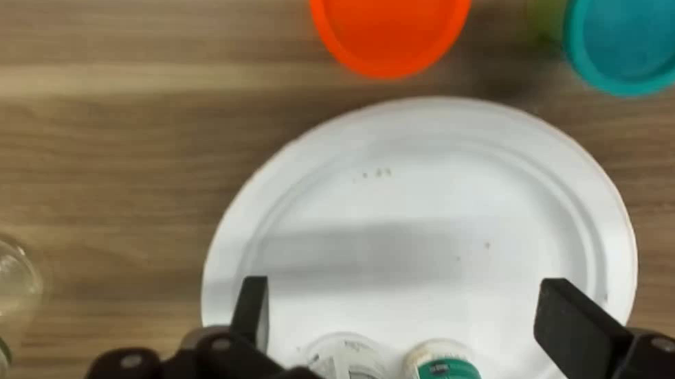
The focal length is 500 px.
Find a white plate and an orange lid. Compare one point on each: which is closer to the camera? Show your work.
White plate: at (434, 202), depth ≈ 25.1 cm
Orange lid: at (388, 17), depth ≈ 16.1 cm
Compare the depths: 16.1 < 25.1
Closer to the camera: orange lid
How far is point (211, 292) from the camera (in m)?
0.254
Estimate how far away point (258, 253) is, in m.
0.257
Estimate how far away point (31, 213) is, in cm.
25.3
